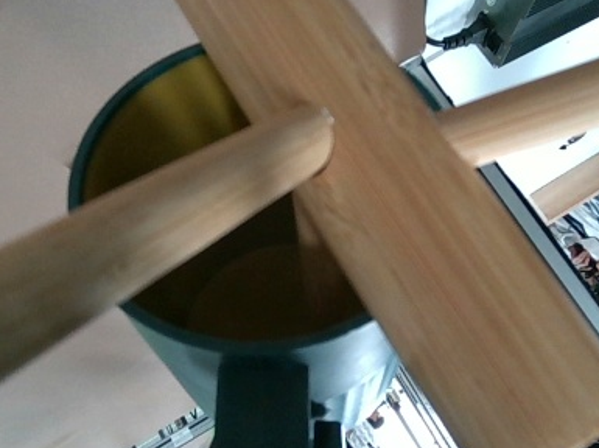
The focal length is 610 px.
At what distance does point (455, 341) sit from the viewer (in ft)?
0.250

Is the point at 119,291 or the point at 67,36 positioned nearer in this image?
the point at 119,291

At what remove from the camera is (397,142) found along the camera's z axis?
84 millimetres

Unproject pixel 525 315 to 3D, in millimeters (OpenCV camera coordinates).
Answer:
(29, 12, 75)

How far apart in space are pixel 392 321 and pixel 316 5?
4.8cm

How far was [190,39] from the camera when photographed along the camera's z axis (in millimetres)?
423

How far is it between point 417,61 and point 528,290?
0.571 m

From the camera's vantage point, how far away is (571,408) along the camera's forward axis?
7.1 cm

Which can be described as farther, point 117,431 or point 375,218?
point 117,431

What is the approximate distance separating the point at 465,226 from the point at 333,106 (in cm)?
2.5

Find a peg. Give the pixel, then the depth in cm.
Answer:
[94, 273], 5.9 cm

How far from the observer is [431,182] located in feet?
0.268

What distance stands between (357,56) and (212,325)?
0.387 ft

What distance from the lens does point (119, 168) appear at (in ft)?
0.463

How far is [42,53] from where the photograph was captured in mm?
365

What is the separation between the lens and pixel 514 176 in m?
1.375

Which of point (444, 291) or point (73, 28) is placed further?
point (73, 28)

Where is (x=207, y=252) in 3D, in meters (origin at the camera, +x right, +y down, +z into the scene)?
(-0.030, 0.010, 0.197)

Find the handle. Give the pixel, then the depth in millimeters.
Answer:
[262, 414], 110 millimeters
